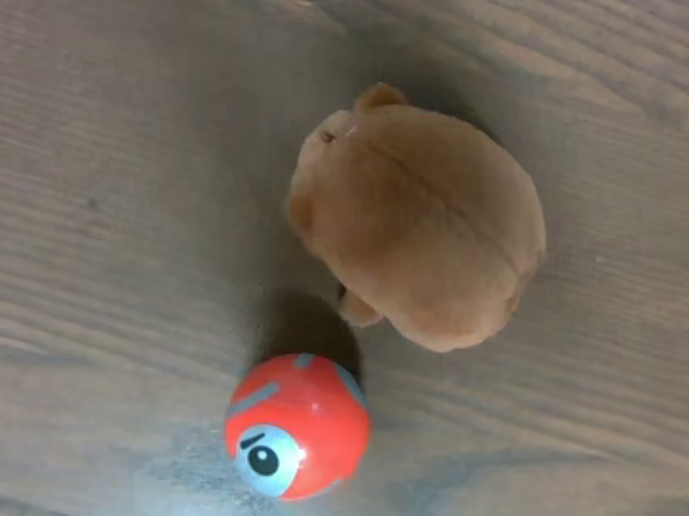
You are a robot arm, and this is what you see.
The distance from the brown plush toy seen at (x=415, y=202) to the eye seen at (x=267, y=457) is 0.11 m.
To grasp the brown plush toy, the gripper must open about 0.10 m.
From the image, the width of the eye seen at (x=267, y=457) is estimated at 0.02 m.
